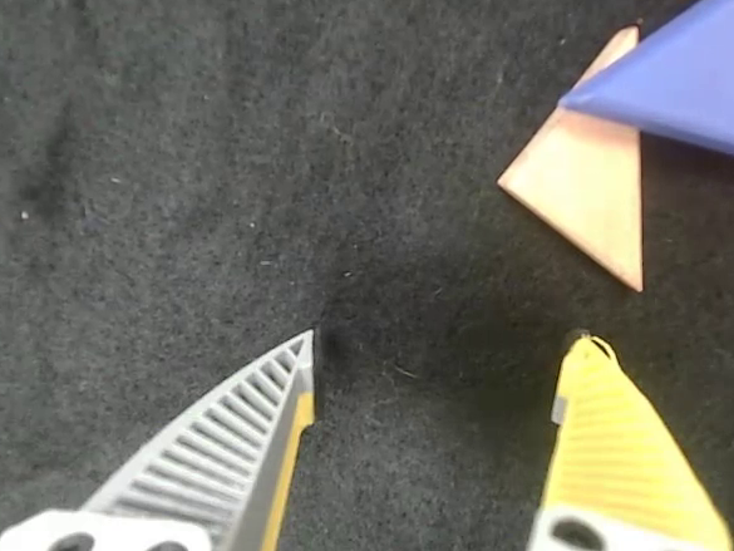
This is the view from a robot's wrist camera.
Query: Range to the spot at pixel column 290, row 257 in cm? Return JSON.
Result: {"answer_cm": 12.4}
Query: Depth order question: does the spot at pixel column 508, row 461 come after the spot at pixel column 543, row 21 going away from the camera? Return JSON.
Result: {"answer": true}
Query: What distance separates the spot at pixel column 572, row 82 from the camera in cm? Return JSON.
Result: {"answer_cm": 11.1}
Query: How much distance lies between the spot at pixel column 410, row 72 and the spot at pixel column 543, row 21, point to point in cm? Return JSON.
Result: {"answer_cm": 2.7}
Query: What's the z-distance of the spot at pixel column 525, row 501 from the camera in cm? Return JSON.
Result: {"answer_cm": 14.1}
Query: More than 7.2 centimetres between the camera and the spot at pixel column 630, row 235? Return JSON.
Result: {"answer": true}
Query: Kindly provide the distance between the spot at pixel column 508, row 461 and the spot at pixel column 572, row 82. In cm, please. Return JSON.
Result: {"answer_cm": 8.7}
